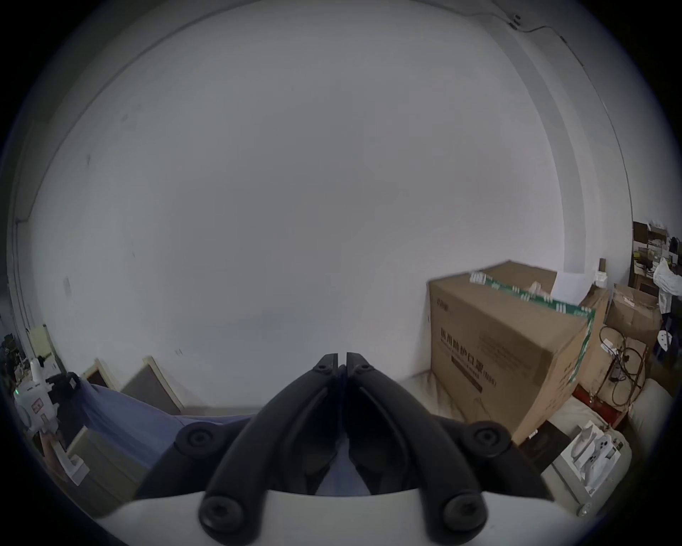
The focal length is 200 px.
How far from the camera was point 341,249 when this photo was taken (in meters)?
0.737

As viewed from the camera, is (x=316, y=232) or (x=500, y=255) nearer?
(x=316, y=232)

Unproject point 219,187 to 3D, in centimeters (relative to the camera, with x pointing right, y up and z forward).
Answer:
(-46.2, 32.5, 63.5)

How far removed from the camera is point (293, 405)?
0.063 m

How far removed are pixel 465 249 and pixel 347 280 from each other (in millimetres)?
550

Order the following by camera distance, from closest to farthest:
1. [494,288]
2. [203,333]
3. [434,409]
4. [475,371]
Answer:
1. [475,371]
2. [494,288]
3. [434,409]
4. [203,333]

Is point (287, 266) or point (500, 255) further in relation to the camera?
point (500, 255)

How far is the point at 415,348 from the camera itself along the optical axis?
876 millimetres

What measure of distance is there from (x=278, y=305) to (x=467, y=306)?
0.677 m

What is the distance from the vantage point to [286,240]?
709mm

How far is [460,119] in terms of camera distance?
63.9 centimetres

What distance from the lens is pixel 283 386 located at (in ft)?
2.754

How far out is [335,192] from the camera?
68.8 centimetres

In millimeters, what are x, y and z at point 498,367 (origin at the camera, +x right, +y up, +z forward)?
(440, -261, 409)

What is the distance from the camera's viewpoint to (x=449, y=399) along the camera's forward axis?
2.233 feet

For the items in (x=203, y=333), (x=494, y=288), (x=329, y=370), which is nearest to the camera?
(x=329, y=370)

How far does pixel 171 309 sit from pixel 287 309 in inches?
22.73

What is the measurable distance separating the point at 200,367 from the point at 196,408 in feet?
1.165

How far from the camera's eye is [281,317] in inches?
30.27

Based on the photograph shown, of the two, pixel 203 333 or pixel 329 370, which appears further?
pixel 203 333

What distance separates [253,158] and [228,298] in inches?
21.75

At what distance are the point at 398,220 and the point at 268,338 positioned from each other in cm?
70.6

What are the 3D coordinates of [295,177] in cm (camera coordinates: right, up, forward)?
(-16.5, 34.3, 66.2)
